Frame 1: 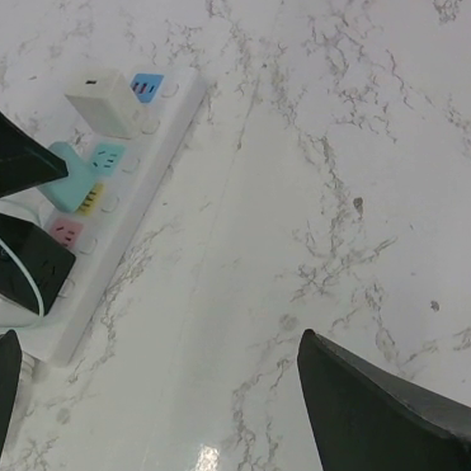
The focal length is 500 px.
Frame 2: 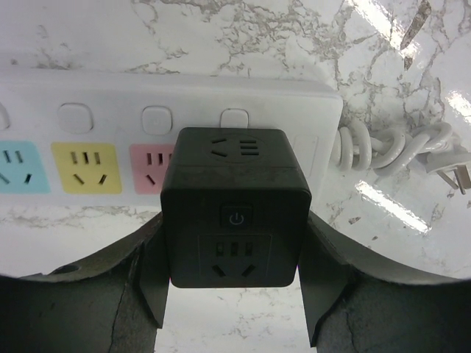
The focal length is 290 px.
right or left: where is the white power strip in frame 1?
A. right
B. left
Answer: B. left
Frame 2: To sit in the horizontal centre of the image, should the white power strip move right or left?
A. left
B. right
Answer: B. right
